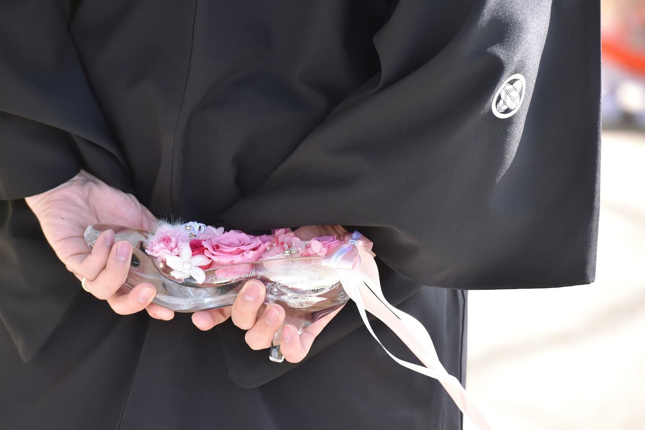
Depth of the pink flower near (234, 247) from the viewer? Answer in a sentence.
The camera is 76.5 cm from the pink flower near (234, 247).
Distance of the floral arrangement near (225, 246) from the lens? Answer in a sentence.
The camera is 76.7 cm from the floral arrangement near (225, 246).
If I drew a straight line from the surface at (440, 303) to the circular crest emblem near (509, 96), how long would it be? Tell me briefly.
Estimated: 24.2 cm.
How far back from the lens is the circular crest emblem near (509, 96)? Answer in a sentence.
I'd say 72.7 cm.
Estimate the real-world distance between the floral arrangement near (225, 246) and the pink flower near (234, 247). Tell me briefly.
roughly 0.8 cm
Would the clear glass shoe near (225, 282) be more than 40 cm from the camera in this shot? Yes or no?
Yes
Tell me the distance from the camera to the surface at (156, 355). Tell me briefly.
Estimated at 80.2 cm.
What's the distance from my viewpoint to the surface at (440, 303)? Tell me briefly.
Estimated at 89.1 cm.
